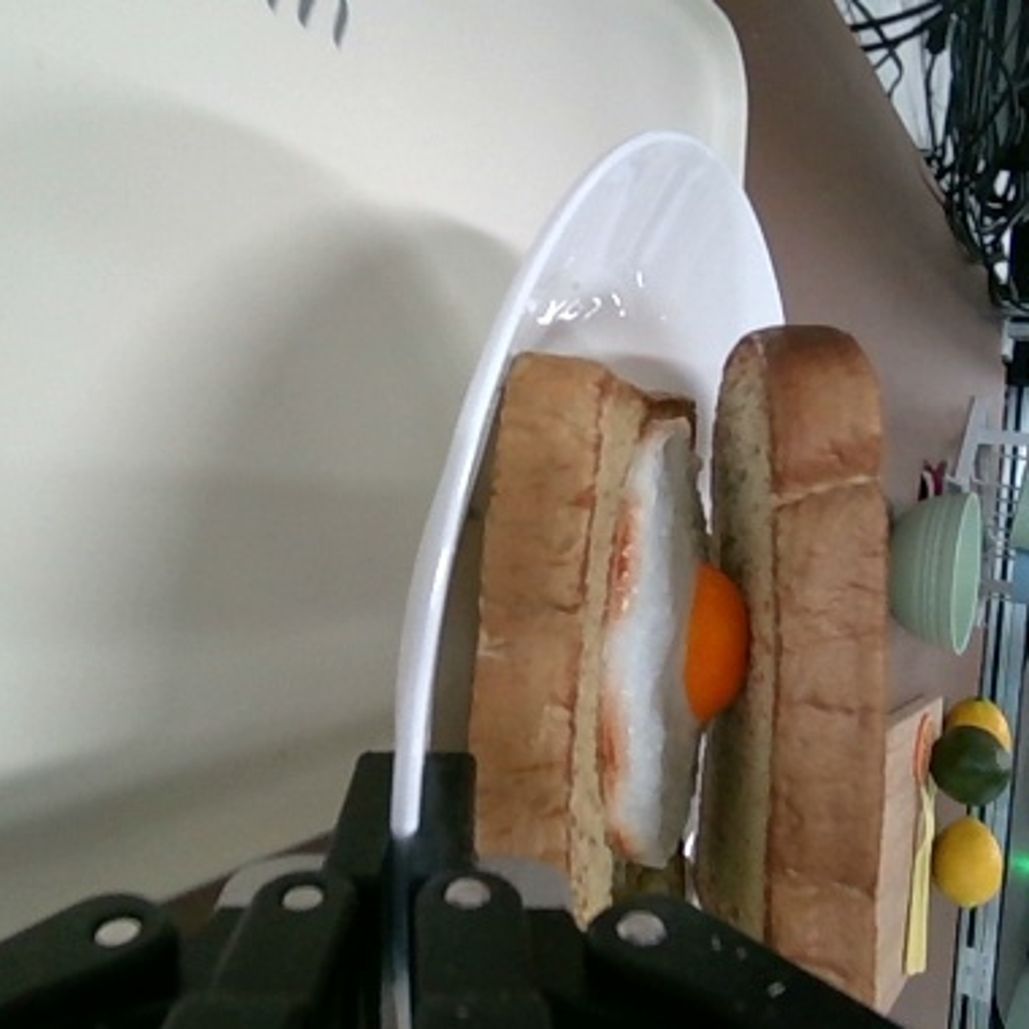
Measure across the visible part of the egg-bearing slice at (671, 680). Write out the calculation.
Actual size ≈ 7.3 cm
Opposite edges: (652, 865), (695, 456)
Size in pixels = sqrt((695 - 652)^2 + (865 - 456)^2) = 411 px
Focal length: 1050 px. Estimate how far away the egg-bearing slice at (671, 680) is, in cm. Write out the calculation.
Distance from the camera = focal length * actual size / size in pixels = 1050 * 7.3 / 411 = 18.6 cm
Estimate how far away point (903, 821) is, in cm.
81.6
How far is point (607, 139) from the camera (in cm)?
35.3
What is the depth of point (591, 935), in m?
0.109
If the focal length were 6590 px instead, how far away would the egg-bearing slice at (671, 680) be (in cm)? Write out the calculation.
Distance from the camera = focal length * actual size / size in pixels = 6590 * 7.3 / 411 = 117.0 cm
